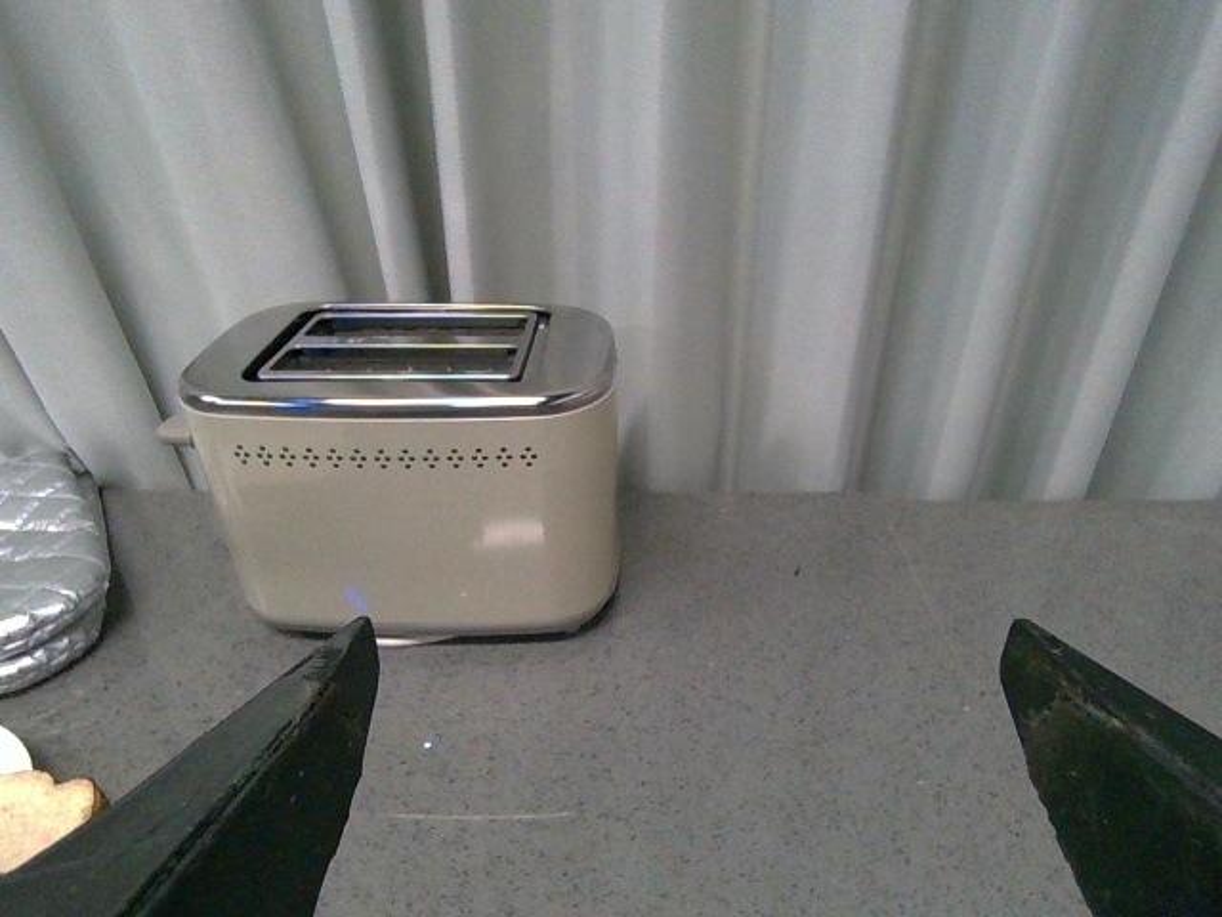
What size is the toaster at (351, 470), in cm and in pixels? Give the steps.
True size ≈ 23.7 cm
Opposite edges: (205, 470), (615, 470)
Size in pixels = 615 − 205 = 410 px
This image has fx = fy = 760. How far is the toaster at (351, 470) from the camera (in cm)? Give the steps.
Distance from the camera = focal length × true size ÷ size in pixels = 760 × 23.7 ÷ 410 = 43.9 cm
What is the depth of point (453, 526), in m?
0.441
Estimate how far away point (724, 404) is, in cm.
67.0
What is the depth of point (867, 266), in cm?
55.5
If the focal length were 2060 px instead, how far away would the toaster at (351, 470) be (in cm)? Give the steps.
Distance from the camera = focal length × true size ÷ size in pixels = 2060 × 23.7 ÷ 410 = 119.1 cm
